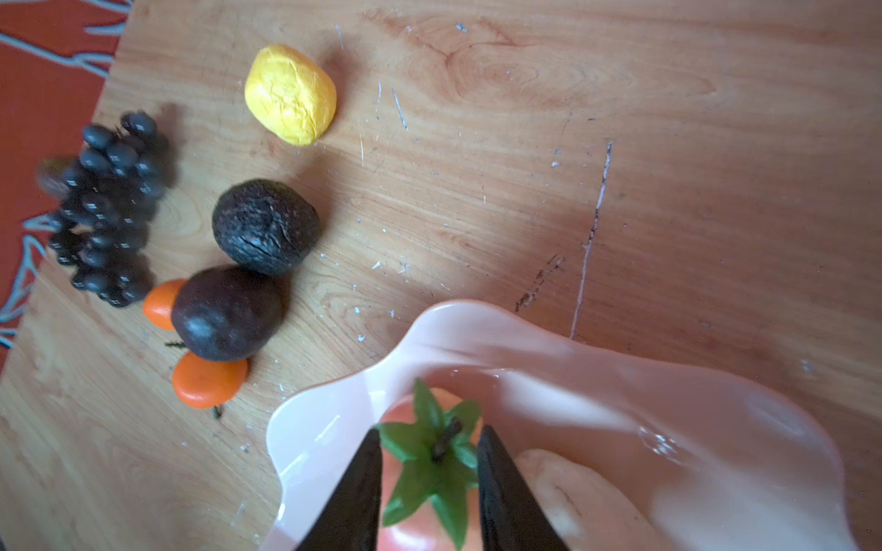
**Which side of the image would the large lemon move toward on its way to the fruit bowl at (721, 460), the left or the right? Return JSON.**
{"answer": "right"}

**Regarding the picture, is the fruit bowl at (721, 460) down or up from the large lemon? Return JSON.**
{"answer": "down"}

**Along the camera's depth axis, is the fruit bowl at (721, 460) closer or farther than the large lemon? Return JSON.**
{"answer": "closer"}

